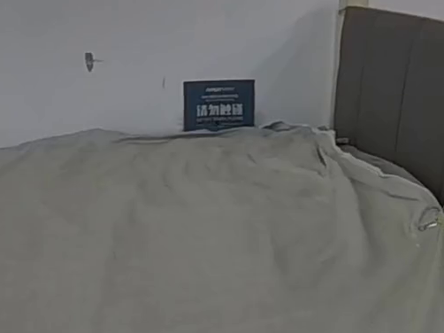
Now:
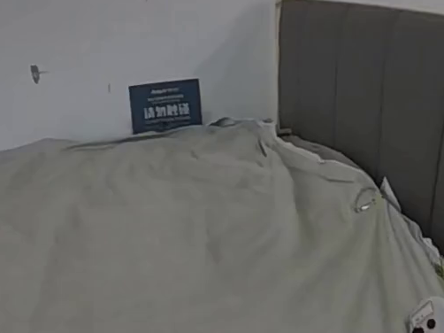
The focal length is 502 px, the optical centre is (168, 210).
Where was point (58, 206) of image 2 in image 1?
[113, 201]
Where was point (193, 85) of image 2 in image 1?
[248, 86]
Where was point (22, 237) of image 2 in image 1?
[77, 230]
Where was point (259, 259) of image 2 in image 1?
[326, 273]
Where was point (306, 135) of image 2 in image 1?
[365, 147]
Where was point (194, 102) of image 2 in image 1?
[248, 103]
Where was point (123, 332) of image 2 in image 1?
out of view
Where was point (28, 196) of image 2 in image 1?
[81, 187]
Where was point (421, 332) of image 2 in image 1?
out of view
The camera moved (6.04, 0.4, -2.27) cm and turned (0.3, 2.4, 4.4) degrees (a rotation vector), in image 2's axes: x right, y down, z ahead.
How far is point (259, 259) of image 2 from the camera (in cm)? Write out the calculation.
Same point in image 1: (326, 273)
Lens distortion: too large to triangulate
Depth ≈ 63.5 cm
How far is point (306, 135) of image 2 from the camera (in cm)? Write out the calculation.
Same point in image 1: (365, 147)
Lens distortion: too large to triangulate
Depth ≈ 101.8 cm
